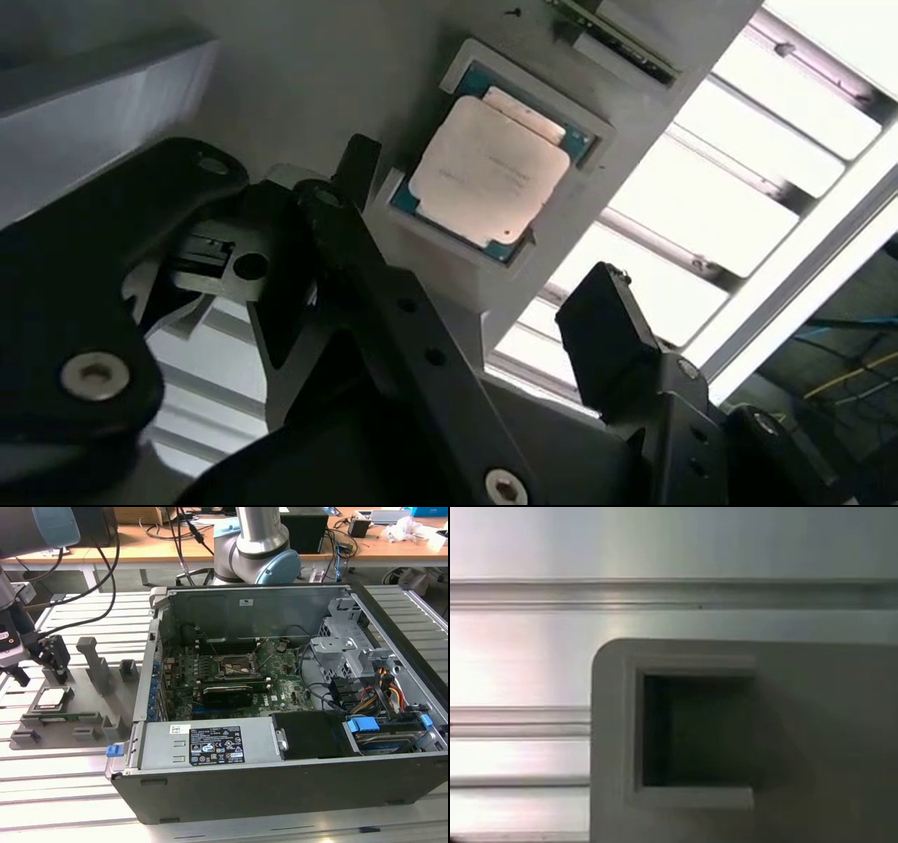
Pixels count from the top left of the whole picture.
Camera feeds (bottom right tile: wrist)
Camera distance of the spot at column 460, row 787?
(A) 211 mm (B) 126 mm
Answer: A
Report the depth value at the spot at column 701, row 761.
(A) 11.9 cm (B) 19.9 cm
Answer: B
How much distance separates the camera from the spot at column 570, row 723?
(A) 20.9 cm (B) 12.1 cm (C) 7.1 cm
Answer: A
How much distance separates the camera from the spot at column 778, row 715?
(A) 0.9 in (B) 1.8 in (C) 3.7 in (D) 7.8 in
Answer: D
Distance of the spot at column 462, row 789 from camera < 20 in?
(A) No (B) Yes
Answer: B
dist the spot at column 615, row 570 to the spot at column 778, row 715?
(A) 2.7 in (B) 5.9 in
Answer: A
